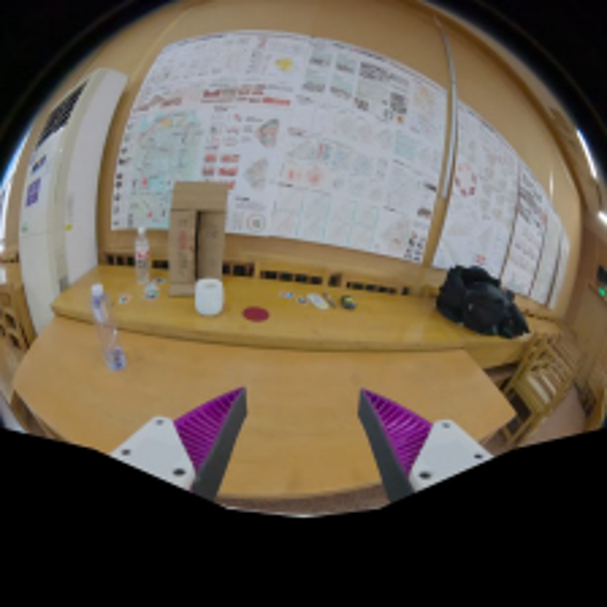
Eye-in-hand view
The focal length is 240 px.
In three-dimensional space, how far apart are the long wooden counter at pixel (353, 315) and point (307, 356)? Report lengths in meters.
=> Somewhere around 0.290 meters.
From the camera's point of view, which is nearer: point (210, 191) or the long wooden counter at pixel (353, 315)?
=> Point (210, 191) is the nearer one.
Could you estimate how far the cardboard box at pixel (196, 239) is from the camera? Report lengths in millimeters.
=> Maybe 846 millimeters.
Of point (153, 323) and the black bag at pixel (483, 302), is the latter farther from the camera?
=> Yes.
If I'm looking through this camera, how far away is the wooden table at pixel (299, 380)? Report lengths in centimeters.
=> Its depth is about 60.9 centimeters.
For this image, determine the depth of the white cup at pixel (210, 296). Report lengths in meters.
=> Roughly 0.674 meters.
